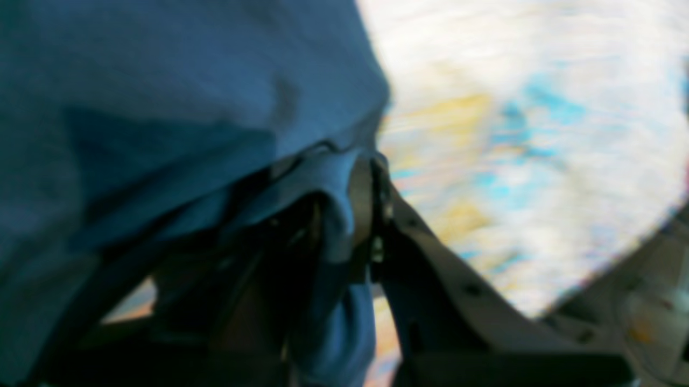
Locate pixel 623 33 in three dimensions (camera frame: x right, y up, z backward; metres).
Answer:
(0.233, 0.140, -0.245)

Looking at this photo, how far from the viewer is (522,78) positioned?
189mm

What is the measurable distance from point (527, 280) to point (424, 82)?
19.4 centimetres

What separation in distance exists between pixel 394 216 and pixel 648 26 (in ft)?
1.17

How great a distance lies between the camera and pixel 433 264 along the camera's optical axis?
0.219ft

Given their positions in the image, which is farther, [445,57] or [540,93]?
[540,93]

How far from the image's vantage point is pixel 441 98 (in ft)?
0.52

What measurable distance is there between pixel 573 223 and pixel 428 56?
0.22m

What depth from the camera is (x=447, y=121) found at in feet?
0.54

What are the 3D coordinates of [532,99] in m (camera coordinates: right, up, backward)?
(0.125, 0.067, -0.199)

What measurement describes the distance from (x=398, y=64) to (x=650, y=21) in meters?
0.30

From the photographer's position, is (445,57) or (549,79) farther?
(549,79)

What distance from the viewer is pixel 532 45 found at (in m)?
0.19

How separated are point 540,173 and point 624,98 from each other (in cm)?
13.9

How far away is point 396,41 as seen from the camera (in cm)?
13.5

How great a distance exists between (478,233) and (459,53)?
0.378 feet

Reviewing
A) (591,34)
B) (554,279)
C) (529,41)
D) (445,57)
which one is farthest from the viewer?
(554,279)

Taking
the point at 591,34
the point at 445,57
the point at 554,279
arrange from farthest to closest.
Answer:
the point at 554,279 > the point at 591,34 > the point at 445,57

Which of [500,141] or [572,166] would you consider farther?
[572,166]

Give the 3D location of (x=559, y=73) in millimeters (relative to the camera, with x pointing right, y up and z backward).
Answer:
(152, 89, -210)

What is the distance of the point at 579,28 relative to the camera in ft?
0.69

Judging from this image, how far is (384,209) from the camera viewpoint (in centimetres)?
9.0

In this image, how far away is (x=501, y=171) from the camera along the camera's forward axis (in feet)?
0.66
